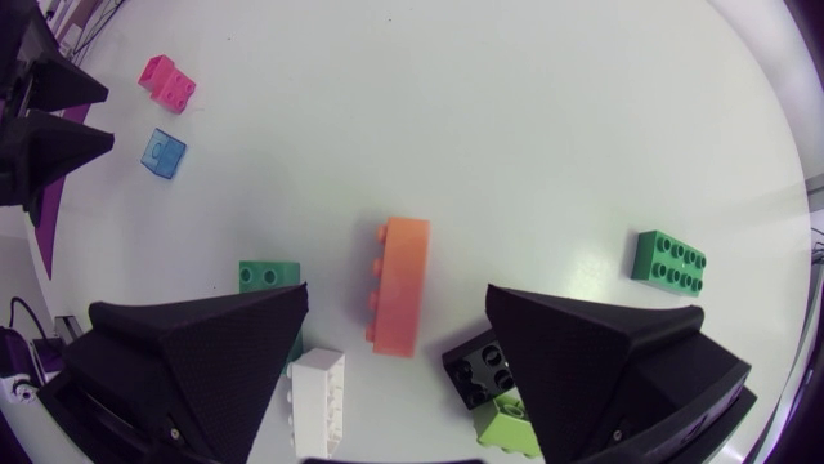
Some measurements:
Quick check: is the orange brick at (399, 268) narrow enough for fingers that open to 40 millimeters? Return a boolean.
True
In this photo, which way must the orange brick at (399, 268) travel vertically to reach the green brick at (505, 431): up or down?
Down
